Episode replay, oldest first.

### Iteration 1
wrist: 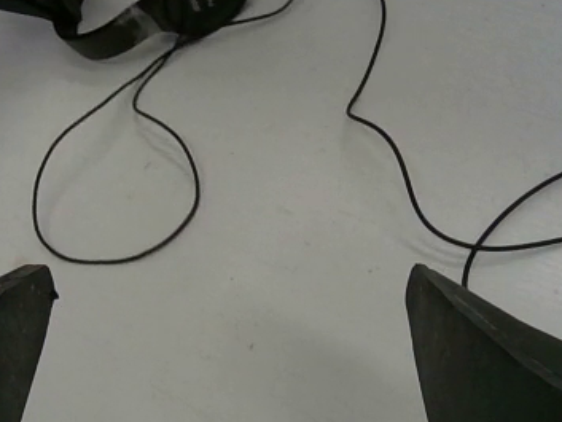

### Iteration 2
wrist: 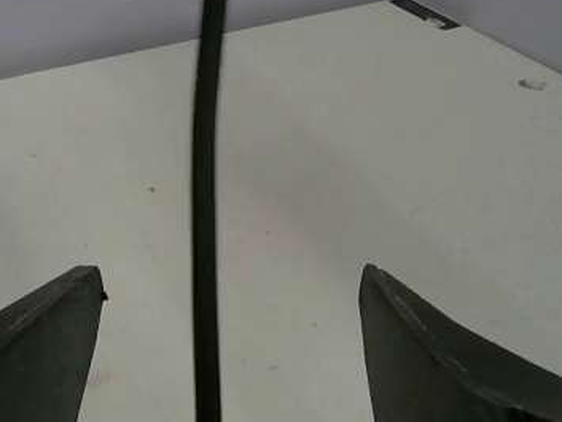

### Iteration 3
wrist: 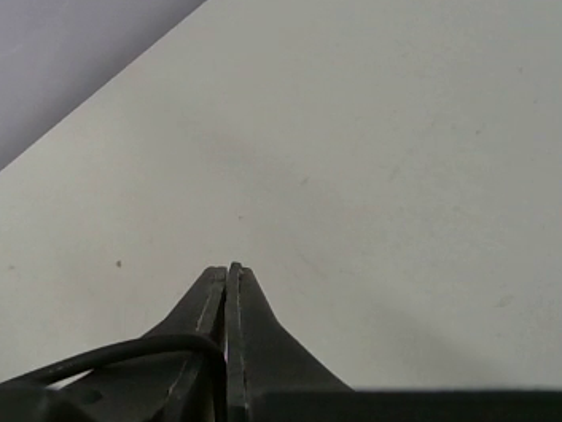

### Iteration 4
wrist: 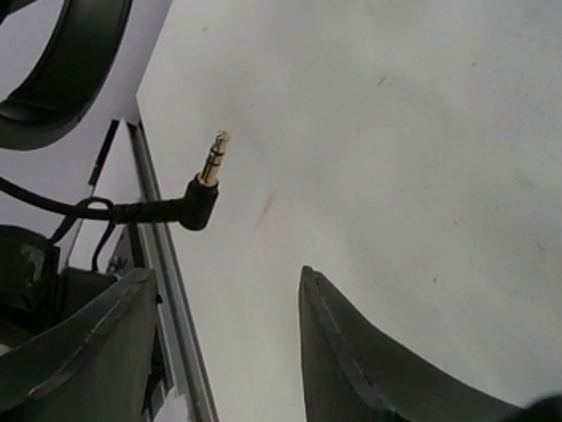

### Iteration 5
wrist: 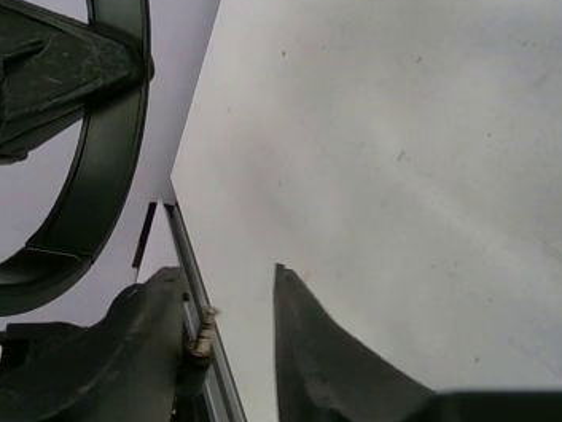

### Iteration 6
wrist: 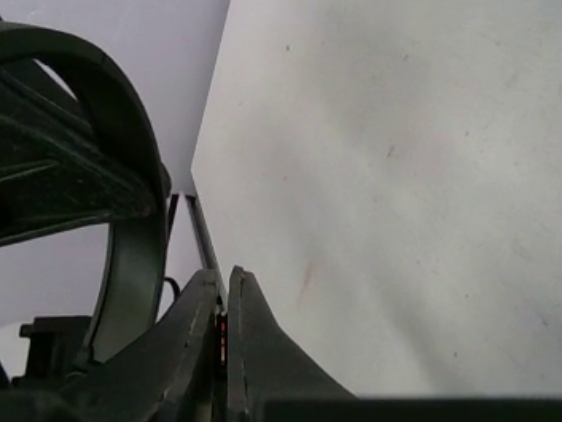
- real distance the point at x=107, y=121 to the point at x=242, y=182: 339mm
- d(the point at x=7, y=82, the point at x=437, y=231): 172mm
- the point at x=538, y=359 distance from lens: 192mm
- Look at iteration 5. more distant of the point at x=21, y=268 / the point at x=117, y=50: The point at x=117, y=50
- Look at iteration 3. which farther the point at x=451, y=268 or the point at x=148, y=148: The point at x=148, y=148
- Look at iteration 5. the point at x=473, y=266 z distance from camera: 233mm
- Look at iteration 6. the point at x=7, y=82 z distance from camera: 215mm
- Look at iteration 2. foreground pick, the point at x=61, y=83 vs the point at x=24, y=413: The point at x=24, y=413
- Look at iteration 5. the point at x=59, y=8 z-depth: 657mm
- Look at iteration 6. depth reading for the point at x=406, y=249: 271mm
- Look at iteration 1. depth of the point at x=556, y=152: 323mm
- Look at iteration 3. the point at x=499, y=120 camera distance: 409mm
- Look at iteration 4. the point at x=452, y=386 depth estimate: 82mm
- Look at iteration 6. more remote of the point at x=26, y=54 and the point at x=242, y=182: The point at x=242, y=182
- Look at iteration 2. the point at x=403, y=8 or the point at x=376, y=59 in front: The point at x=376, y=59
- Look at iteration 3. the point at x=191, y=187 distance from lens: 492mm
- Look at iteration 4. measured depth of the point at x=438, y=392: 78mm
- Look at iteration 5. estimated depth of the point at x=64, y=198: 206mm
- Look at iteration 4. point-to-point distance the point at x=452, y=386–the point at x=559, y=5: 172mm
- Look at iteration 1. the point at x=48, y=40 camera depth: 494mm
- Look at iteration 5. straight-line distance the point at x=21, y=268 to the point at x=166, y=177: 604mm
